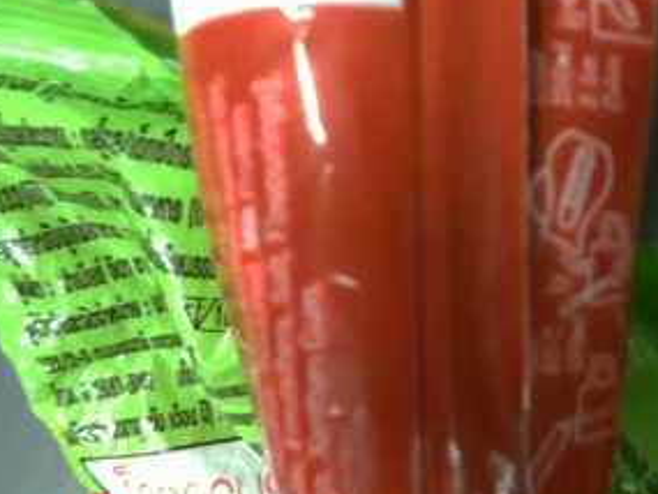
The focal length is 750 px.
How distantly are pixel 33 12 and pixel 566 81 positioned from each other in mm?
71

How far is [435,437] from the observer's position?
0.058 m

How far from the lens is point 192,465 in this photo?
10.3cm

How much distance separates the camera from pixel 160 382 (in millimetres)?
104

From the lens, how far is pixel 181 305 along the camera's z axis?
0.339 feet

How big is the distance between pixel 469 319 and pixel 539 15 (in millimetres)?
25

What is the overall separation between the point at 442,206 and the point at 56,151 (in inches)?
2.44

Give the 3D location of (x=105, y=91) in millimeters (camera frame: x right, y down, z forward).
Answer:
(-27, -19, 101)

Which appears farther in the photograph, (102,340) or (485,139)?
(102,340)

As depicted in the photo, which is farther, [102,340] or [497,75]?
[102,340]

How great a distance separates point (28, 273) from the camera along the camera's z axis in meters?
0.105

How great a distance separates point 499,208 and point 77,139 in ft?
0.208

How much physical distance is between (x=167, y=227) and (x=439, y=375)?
5.4 cm

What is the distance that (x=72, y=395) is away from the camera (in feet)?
0.345

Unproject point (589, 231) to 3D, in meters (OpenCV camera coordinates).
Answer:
(0.022, -0.001, 0.059)

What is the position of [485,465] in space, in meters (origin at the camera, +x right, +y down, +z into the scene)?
(0.013, 0.017, 0.058)

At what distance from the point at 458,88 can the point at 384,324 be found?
19 mm

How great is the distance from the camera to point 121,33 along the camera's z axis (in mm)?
99

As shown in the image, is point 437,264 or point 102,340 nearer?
point 437,264

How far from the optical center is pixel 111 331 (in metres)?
0.105

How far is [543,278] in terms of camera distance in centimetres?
5.9
